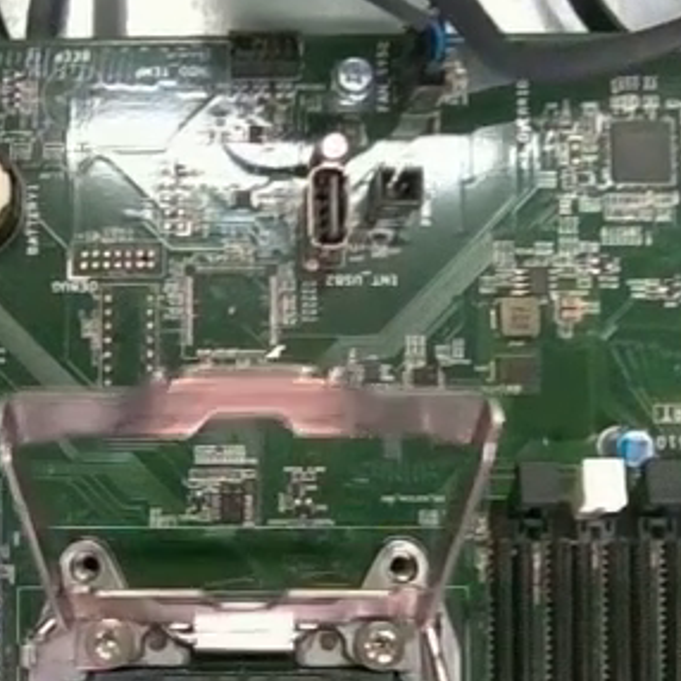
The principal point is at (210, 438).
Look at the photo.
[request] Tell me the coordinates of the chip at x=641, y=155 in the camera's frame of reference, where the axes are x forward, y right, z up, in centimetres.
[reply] (16.8, 7.7, 5.1)
